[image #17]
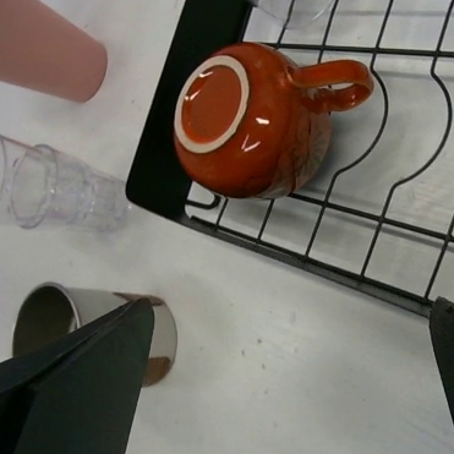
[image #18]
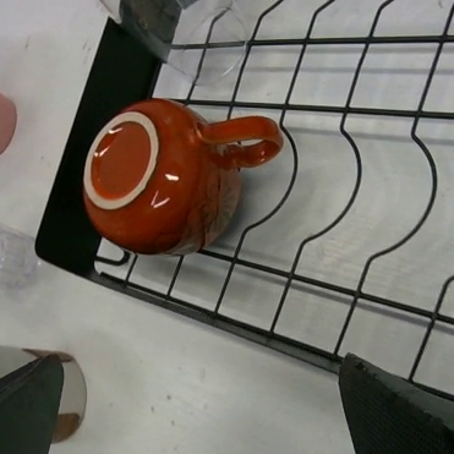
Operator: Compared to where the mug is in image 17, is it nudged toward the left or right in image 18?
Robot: left
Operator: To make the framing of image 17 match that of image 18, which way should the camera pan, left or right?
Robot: right
